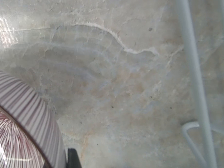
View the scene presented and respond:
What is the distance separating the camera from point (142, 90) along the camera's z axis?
0.15 metres

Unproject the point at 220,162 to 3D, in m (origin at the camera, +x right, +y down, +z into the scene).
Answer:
(0.089, 0.062, 0.188)

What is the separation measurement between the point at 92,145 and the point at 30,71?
89 millimetres

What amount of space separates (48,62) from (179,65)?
0.11m

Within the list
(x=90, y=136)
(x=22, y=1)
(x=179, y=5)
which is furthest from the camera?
(x=90, y=136)

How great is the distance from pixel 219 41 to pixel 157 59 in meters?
0.04

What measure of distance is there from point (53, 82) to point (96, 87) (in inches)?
1.51

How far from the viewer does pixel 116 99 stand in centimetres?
15.4

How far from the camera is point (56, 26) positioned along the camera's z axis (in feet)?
0.41

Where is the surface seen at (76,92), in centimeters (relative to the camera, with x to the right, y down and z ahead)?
(-3.2, 0.8, 14.6)

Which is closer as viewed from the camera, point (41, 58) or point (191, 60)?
point (41, 58)

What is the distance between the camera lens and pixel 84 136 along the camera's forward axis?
16.1 centimetres

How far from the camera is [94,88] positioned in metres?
0.15

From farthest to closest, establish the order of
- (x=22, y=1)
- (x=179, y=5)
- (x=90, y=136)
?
(x=90, y=136), (x=179, y=5), (x=22, y=1)

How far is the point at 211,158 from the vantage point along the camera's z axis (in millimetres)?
185

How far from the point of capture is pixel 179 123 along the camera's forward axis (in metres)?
0.17

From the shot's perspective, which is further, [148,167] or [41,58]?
[148,167]

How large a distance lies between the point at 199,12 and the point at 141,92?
0.07 metres

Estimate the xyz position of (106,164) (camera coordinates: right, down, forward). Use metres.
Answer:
(-0.007, 0.072, 0.174)

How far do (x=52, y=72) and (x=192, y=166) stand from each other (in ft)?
0.50

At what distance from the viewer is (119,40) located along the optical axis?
0.14 meters

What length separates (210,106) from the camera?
6.64 inches

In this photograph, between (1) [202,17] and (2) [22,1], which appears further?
(1) [202,17]
